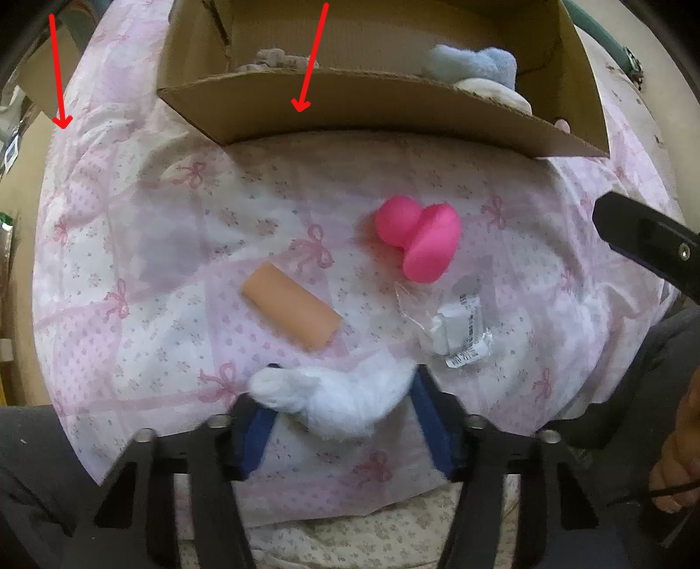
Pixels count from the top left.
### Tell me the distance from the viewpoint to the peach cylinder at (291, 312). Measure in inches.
approx. 5.0 inches

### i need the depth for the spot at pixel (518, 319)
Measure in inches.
approx. 5.9 inches

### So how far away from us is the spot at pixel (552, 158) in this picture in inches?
approx. 6.7 inches

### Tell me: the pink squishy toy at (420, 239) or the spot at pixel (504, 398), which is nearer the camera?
the pink squishy toy at (420, 239)

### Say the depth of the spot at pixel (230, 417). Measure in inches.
approx. 3.1 inches

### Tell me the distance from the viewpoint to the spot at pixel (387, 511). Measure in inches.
approx. 6.5 inches

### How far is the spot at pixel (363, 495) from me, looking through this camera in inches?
approx. 4.8 inches

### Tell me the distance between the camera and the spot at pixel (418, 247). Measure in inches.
approx. 4.5 inches

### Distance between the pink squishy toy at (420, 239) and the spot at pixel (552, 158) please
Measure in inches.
approx. 7.7 inches

